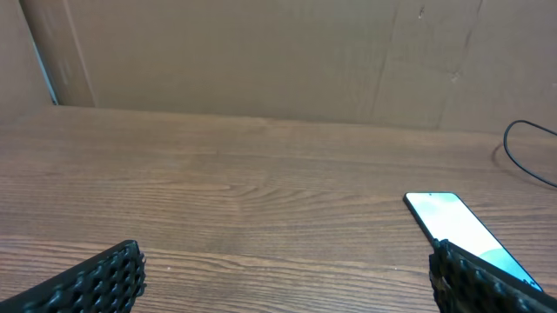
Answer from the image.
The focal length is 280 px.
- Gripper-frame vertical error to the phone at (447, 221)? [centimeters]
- down 15.1 centimeters
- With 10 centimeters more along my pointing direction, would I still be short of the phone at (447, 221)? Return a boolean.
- true
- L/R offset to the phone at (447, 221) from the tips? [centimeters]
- right 20.8 centimeters
